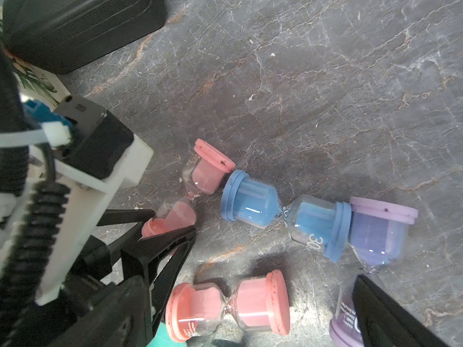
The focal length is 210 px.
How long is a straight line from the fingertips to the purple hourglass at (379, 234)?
10.6 centimetres

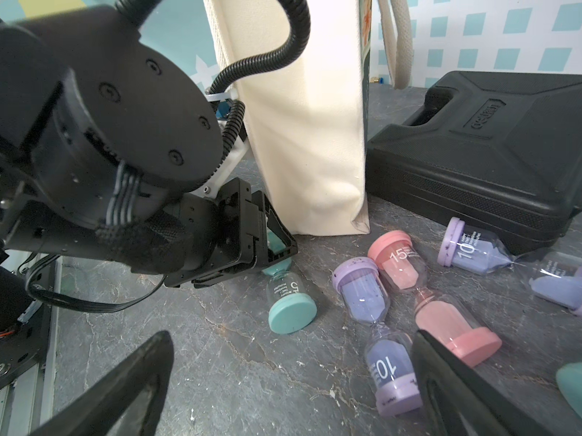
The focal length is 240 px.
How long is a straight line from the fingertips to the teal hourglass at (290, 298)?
11.4 centimetres

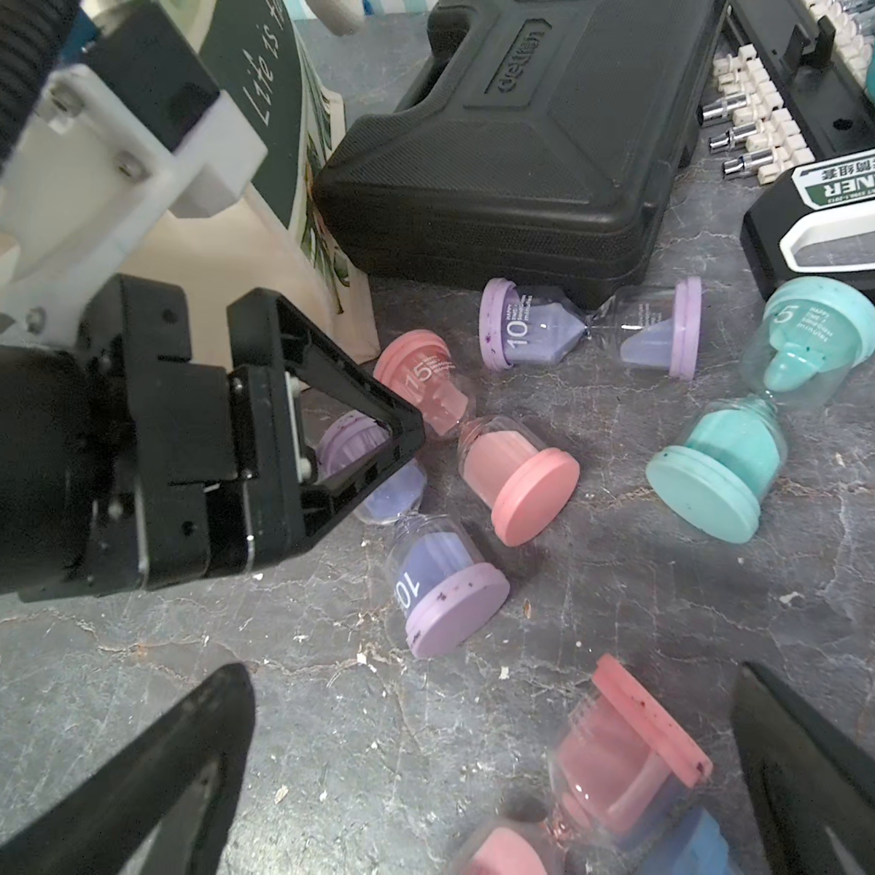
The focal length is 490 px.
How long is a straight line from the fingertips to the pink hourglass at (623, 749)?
7.8 centimetres

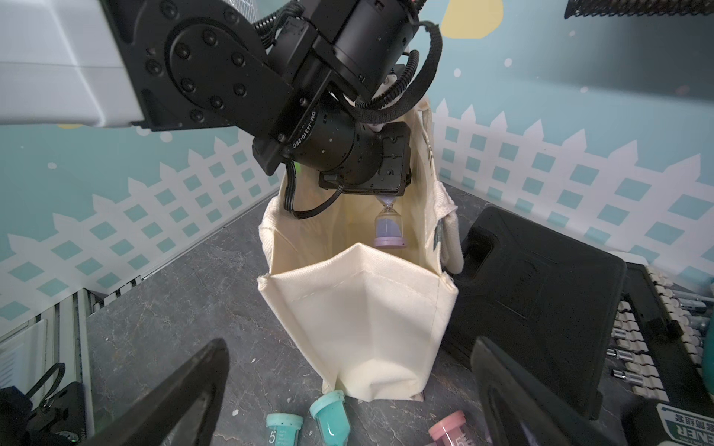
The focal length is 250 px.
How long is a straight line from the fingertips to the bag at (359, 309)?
10.9 centimetres

